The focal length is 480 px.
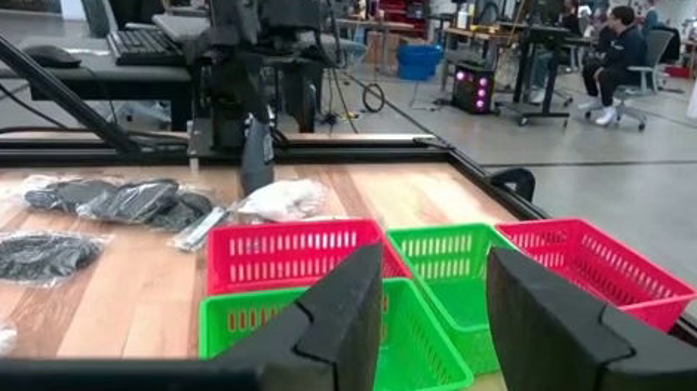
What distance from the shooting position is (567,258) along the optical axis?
50.8cm

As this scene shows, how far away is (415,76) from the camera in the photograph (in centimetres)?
525.8

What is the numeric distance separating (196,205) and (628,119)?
226.78 inches

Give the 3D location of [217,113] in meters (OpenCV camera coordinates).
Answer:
(-0.191, -0.121, 0.718)

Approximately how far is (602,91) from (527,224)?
4.929 meters

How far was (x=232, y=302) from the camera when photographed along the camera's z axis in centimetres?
34.0

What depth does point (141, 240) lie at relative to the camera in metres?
0.521

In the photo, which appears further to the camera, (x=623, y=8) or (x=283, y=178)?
(x=623, y=8)

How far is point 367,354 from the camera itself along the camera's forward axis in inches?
3.27

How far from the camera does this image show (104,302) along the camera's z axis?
421mm

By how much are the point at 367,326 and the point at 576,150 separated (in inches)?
175.59

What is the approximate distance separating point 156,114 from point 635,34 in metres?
4.659

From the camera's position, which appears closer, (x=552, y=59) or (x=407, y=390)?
(x=407, y=390)

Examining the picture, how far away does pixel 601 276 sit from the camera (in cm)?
47.1

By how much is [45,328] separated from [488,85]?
4846 mm

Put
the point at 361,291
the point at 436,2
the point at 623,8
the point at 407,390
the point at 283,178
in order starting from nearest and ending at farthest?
the point at 361,291
the point at 407,390
the point at 283,178
the point at 623,8
the point at 436,2

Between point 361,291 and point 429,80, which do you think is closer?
point 361,291

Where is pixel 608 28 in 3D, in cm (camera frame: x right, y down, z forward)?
(255.0, -163.5, 441.9)

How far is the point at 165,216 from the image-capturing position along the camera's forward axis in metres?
0.556

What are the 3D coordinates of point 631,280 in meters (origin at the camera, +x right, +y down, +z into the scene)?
(0.269, 0.082, 0.436)

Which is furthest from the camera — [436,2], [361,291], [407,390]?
[436,2]

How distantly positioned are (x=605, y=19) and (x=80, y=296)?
5.219 meters

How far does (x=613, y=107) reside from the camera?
4.811m
